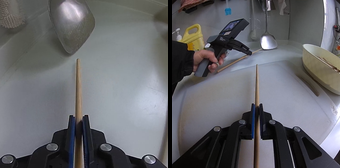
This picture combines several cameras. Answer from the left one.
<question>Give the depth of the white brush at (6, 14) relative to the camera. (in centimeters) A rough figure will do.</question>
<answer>It's about 15 centimeters away.</answer>
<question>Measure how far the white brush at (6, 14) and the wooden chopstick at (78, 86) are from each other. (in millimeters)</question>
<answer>My estimate is 130 millimeters.</answer>
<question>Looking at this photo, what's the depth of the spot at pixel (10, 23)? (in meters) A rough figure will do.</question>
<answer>0.16 meters from the camera.</answer>
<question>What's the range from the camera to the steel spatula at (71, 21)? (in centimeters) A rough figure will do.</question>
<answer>Roughly 17 centimeters from the viewpoint.</answer>
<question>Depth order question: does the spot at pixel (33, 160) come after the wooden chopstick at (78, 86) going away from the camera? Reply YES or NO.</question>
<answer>NO</answer>
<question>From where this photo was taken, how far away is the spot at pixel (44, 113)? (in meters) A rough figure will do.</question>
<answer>The depth is 0.16 meters.</answer>
